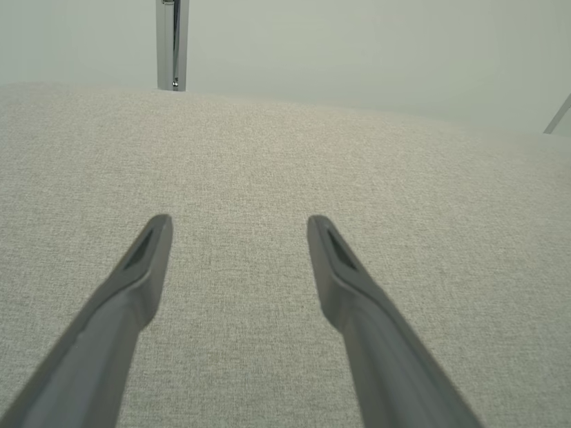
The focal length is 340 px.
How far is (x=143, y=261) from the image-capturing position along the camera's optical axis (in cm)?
7.8

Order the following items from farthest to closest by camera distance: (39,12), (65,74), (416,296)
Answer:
(65,74) → (39,12) → (416,296)

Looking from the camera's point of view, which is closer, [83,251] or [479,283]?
[83,251]

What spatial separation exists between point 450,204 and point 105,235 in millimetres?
290

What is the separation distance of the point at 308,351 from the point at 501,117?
90.3 centimetres

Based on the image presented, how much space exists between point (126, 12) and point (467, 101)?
2.533ft

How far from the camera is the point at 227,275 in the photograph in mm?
218

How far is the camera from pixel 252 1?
0.638m

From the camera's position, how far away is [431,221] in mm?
299

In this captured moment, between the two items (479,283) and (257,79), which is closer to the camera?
(479,283)

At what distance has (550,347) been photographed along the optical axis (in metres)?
0.246

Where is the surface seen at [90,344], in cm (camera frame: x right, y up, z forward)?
(-3.6, -2.5, 5.8)

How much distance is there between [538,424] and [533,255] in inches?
5.29

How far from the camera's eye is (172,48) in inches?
26.00

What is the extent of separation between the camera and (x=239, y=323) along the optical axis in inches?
7.86

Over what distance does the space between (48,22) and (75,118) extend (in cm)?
44.8

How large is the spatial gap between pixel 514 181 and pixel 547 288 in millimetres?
151

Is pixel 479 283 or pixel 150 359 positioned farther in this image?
pixel 479 283

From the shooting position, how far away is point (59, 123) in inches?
12.11

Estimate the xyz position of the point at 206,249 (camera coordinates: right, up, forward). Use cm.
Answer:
(-5.4, -2.5, 22.7)

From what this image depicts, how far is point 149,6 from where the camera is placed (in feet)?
1.968

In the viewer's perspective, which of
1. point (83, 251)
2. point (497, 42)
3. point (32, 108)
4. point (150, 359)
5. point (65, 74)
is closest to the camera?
point (150, 359)

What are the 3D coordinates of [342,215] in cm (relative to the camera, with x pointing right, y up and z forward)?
(4.5, -0.1, 28.1)
